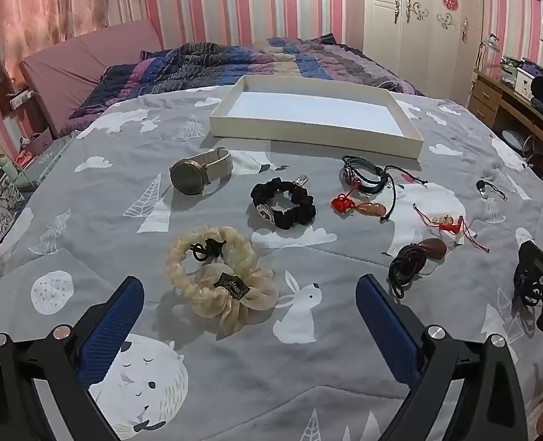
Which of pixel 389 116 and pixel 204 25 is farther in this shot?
pixel 204 25

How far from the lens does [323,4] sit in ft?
6.82

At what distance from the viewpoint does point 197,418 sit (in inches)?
5.24

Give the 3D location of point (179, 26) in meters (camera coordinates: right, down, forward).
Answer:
(-1.009, -2.212, 2.200)

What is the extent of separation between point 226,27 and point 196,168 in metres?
2.93

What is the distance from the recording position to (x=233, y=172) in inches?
12.31

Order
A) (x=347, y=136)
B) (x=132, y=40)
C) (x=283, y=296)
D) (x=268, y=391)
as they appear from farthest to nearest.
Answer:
1. (x=132, y=40)
2. (x=347, y=136)
3. (x=283, y=296)
4. (x=268, y=391)

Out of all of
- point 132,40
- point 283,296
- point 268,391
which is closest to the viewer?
point 268,391

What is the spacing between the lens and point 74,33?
1067 mm

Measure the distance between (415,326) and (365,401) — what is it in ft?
0.37

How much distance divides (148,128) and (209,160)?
19.9 cm

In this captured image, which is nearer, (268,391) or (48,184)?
(268,391)

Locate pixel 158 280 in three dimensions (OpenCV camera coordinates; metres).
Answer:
(-0.099, 0.054, 0.208)

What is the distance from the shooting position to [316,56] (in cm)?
165.8

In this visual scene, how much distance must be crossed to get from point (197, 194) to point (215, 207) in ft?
0.11

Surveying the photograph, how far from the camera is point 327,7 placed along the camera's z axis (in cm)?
210.6

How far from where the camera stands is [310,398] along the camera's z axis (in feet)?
0.48

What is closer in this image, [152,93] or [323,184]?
[323,184]

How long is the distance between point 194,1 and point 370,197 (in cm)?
307.1

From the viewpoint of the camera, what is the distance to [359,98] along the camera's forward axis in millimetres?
502

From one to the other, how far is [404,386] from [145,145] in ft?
1.46

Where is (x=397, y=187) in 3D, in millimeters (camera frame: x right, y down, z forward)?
(162, -40, 300)

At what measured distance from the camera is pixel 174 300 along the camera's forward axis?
0.647 ft
